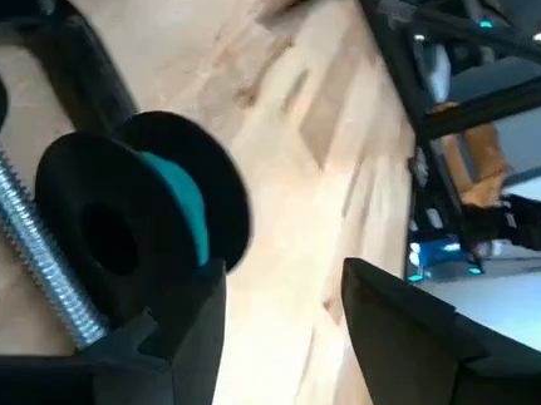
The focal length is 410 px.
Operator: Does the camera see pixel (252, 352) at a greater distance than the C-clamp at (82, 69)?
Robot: yes
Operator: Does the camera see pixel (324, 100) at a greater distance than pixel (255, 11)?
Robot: yes
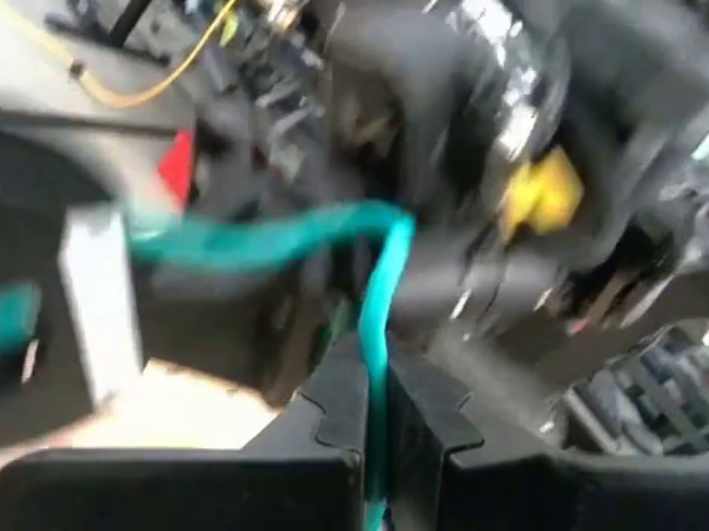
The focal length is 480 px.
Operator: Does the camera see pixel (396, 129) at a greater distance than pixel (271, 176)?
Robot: no
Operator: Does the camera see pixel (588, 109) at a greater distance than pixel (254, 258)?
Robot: yes
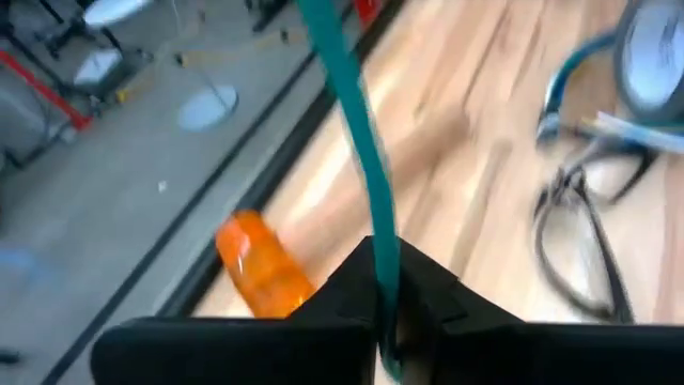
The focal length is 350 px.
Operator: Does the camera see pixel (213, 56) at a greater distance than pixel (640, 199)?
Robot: yes
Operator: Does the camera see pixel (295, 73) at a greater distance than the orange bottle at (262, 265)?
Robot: yes
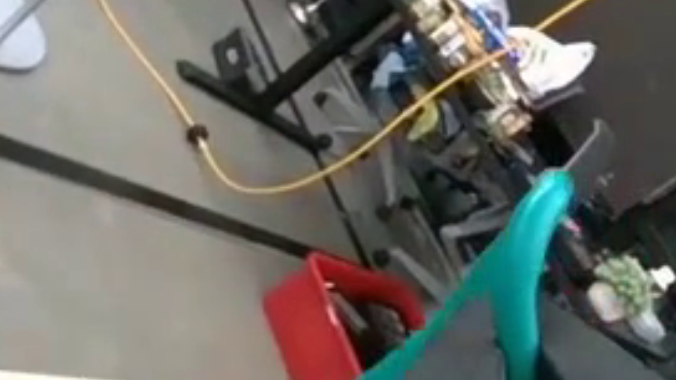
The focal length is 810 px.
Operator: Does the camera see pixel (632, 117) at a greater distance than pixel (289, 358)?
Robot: yes
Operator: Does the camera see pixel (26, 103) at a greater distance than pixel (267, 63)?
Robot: no
